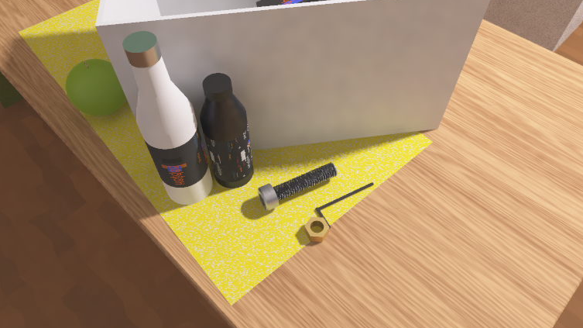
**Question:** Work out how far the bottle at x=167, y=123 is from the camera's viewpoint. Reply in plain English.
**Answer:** From the lens, the bottle at x=167, y=123 is about 43.5 cm away.

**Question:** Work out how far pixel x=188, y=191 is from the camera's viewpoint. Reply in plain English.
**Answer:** From the lens, pixel x=188, y=191 is about 52.8 cm away.

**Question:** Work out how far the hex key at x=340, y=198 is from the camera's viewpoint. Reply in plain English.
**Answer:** From the lens, the hex key at x=340, y=198 is about 55.3 cm away.

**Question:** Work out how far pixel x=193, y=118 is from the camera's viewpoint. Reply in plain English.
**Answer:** From the lens, pixel x=193, y=118 is about 46.3 cm away.

